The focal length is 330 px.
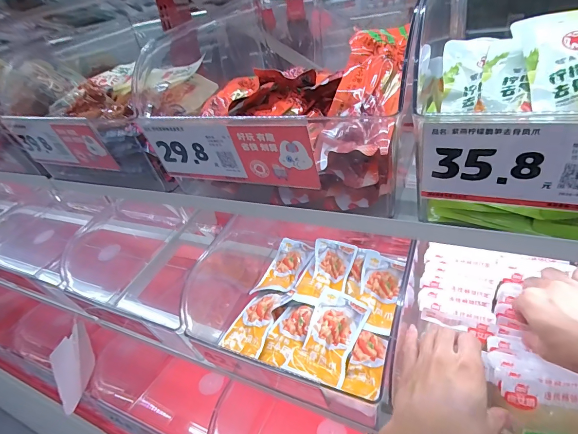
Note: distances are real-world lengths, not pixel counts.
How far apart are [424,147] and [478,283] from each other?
0.786ft

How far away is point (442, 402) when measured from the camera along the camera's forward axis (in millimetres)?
255

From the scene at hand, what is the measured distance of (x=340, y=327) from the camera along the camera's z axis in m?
0.432

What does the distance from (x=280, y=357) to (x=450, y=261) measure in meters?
0.240

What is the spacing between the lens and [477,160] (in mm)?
206

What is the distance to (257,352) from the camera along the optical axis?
1.411ft

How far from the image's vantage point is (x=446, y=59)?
0.880 feet

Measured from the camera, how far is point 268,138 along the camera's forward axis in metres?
0.258

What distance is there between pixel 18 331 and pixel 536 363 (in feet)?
3.093

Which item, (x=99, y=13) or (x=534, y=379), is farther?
(x=99, y=13)

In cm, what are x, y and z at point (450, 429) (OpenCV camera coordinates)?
(11.7, 15.4, 24.0)

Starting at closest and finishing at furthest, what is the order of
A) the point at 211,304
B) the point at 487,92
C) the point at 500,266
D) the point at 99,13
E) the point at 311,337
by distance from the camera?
1. the point at 487,92
2. the point at 500,266
3. the point at 311,337
4. the point at 211,304
5. the point at 99,13

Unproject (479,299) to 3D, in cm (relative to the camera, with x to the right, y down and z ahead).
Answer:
(21.4, 9.3, 37.1)

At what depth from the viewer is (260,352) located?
16.95 inches

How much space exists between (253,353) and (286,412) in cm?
23.5

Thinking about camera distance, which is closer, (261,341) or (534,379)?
(534,379)

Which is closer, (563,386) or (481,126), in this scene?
(481,126)

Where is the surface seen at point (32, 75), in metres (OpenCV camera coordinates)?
(-0.393, -0.217, 0.508)

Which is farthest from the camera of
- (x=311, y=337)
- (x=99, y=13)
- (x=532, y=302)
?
(x=99, y=13)

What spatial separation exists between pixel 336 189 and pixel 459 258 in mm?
204

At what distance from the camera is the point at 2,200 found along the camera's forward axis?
1.264 meters

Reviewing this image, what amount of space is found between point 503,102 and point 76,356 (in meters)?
0.571

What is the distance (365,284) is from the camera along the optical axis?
0.505 meters
